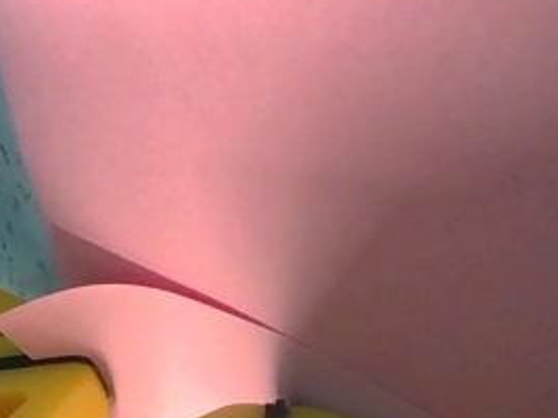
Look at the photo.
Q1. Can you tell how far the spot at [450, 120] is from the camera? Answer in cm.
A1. approx. 6.6 cm

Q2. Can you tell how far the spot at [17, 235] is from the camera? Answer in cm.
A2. approx. 14.1 cm

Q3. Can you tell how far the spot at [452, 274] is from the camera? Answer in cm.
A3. approx. 7.1 cm

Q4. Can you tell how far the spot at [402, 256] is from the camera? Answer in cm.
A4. approx. 7.5 cm

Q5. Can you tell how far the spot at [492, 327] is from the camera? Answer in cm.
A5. approx. 7.0 cm

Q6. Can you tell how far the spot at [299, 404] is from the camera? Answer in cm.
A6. approx. 9.4 cm

